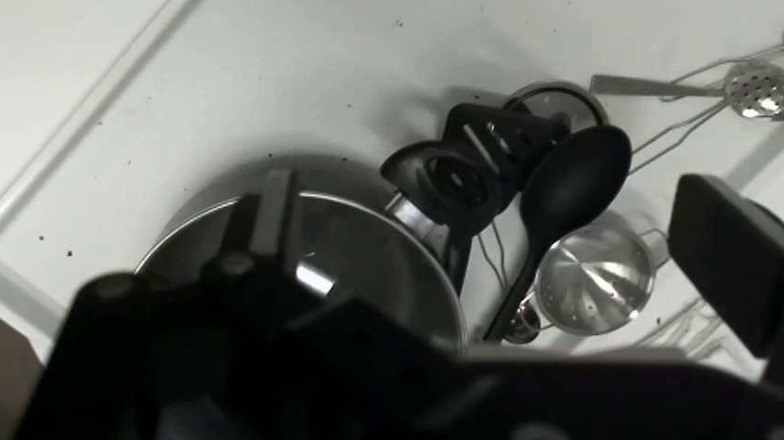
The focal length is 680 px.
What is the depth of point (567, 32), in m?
0.551
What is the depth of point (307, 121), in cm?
56.3
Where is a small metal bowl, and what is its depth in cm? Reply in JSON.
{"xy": [595, 280], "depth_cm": 55.2}
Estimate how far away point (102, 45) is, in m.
0.550
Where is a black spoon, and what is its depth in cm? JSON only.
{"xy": [577, 178], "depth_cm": 51.5}
